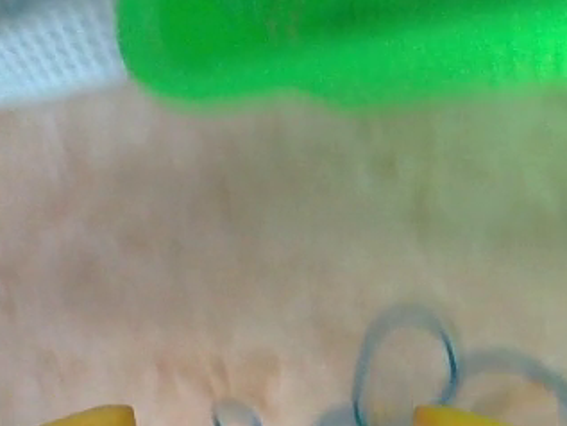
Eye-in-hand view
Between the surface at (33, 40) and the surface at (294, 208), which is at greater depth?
The surface at (33, 40)
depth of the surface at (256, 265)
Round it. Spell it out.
Thirty-two centimetres
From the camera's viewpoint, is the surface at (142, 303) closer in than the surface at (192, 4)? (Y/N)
N
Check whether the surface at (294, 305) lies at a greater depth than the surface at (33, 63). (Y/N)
N
